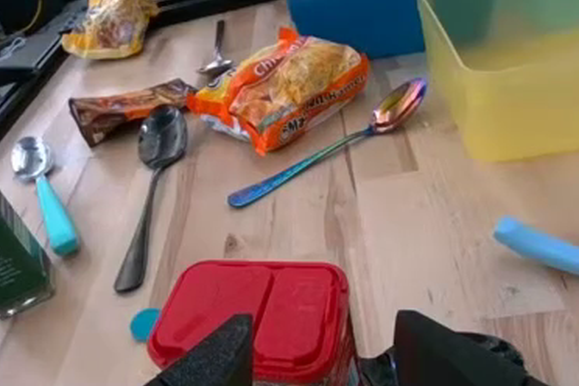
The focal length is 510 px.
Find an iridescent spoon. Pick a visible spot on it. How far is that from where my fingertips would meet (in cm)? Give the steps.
Where the fingertips would meet: at (325, 332), depth ≈ 11.0 cm
Iridescent spoon: at (396, 108), depth ≈ 37.3 cm
Ahead = object depth - fingertip depth = 37.3 - 11.0 = 26.3 cm
Right of the fingertips ≈ 7.7 cm
Down from the fingertips ≈ -12.0 cm
Total distance = √(ahead² + right² + down²) = √(26.3² + 7.7² + (-12.0)²) = 29.9 cm
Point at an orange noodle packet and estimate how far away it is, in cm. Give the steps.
Pixel: (290, 86)
Opposite edges: (225, 131), (342, 45)
Apparent size = √((342 - 225)² + (131 - 45)²) = 145 px
True size ≈ 11.5 cm
Distance = focal length · true size / apparent size = 510 · 11.5 / 145 = 40.4 cm
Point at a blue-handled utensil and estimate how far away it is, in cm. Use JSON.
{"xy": [539, 246], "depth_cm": 24.8}
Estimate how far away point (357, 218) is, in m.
0.32
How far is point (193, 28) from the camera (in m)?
0.66
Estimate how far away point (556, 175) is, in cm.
30.3
